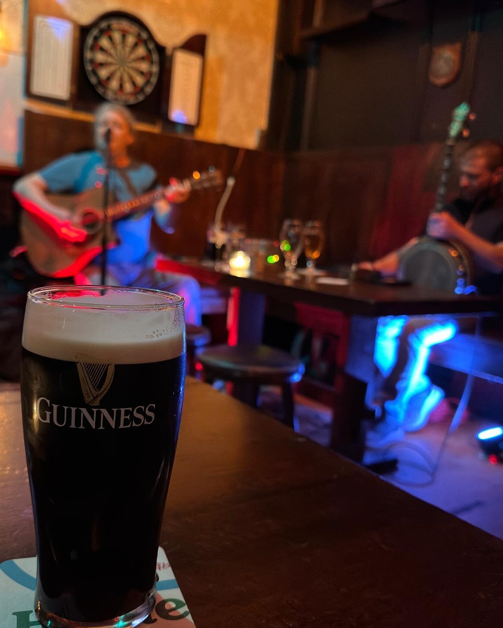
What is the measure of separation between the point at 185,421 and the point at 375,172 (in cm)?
294

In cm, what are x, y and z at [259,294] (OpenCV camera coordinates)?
(3, -8, 224)

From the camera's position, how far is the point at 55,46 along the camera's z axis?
10.5ft

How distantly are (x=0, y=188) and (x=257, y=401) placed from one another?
83.0 inches

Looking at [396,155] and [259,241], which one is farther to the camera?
[396,155]

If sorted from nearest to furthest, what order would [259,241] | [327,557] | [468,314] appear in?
[327,557], [468,314], [259,241]

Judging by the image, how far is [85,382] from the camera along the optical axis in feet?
1.03

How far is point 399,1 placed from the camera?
1.61m

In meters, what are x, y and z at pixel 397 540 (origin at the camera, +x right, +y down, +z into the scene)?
(0.12, 0.19, 0.45)

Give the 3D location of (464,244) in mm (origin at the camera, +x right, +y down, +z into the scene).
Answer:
(891, -293, 2363)

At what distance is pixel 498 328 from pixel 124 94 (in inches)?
107

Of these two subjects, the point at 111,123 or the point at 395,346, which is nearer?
the point at 395,346

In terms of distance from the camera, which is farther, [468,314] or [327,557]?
[468,314]

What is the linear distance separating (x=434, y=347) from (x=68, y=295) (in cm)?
200

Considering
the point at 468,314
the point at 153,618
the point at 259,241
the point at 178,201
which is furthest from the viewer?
the point at 178,201

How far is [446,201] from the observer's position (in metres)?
2.73

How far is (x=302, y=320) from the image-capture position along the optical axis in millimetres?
2249

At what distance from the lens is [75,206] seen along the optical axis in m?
3.03

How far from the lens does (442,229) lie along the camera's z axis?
2387 mm

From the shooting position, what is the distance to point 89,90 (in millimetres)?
3397

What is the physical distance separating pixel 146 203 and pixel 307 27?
3.93ft

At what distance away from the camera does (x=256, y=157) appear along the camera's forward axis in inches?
157

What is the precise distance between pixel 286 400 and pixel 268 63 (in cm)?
288
